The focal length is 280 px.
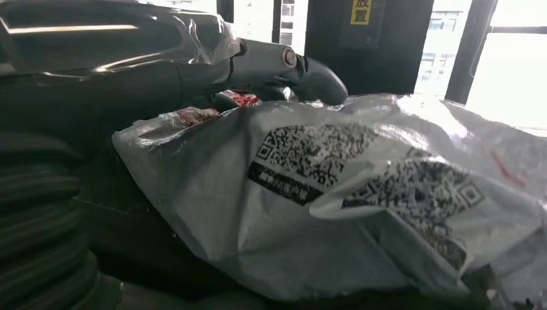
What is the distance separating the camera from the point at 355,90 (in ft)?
1.037

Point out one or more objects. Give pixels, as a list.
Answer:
- package [335, 194]
